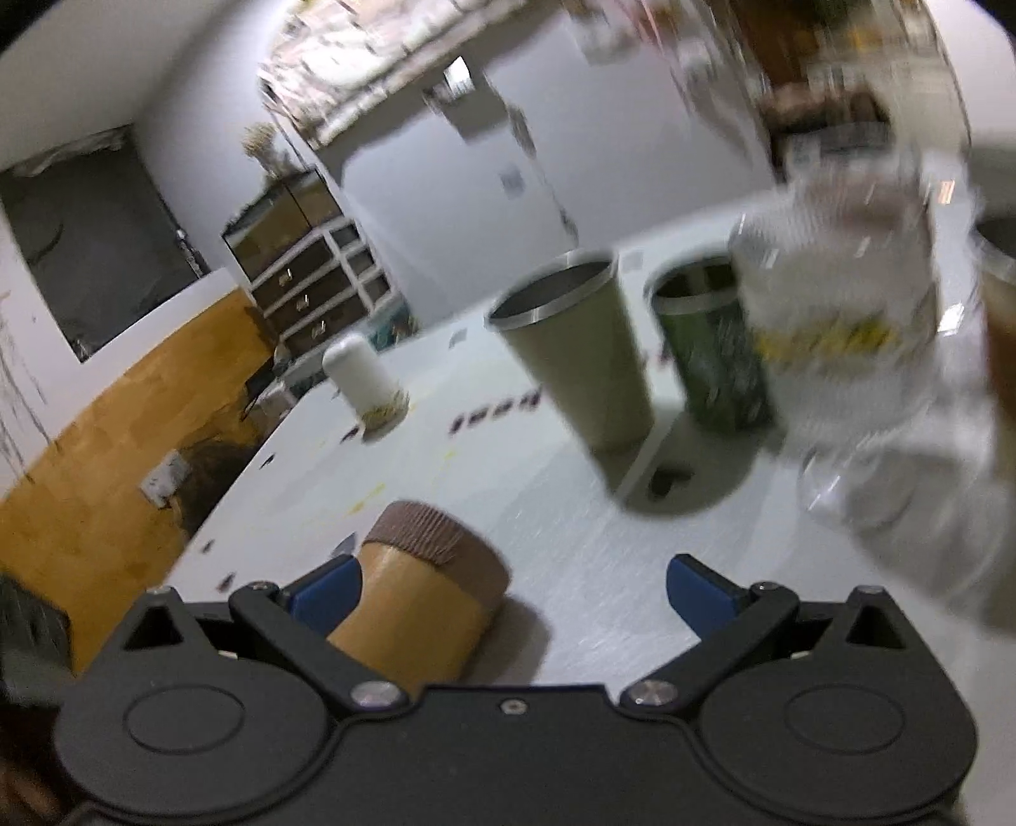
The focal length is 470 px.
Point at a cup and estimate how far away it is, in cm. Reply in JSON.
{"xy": [566, 322], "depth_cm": 23.4}
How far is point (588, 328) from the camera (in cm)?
23.7
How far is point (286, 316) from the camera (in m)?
1.245
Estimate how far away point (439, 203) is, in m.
1.197
